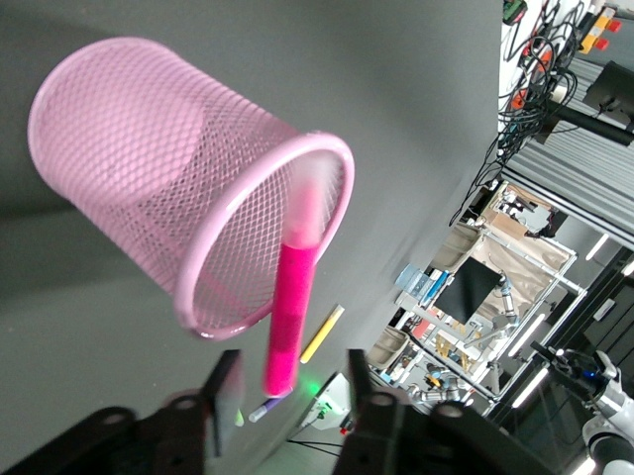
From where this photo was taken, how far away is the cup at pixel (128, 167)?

0.12 m.

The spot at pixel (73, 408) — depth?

0.26 m.

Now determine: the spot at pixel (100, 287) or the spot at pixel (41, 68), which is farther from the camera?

The spot at pixel (100, 287).

